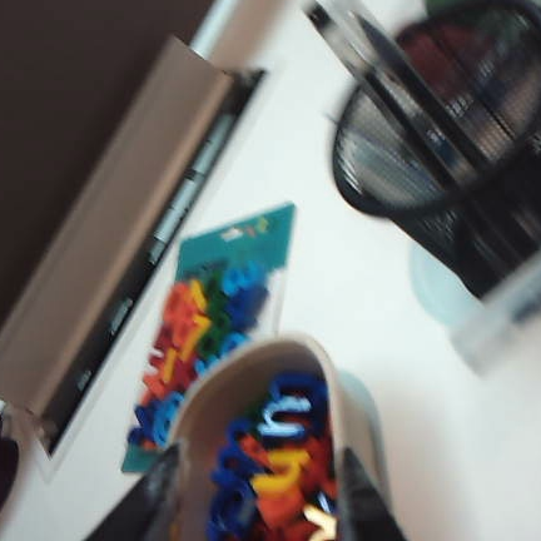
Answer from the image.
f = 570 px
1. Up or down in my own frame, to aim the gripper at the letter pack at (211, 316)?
down
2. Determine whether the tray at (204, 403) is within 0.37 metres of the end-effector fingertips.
yep
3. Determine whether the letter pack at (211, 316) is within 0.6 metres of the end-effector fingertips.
yep
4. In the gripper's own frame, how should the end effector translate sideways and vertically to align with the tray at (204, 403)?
left: 0.050 metres, down: 0.139 metres
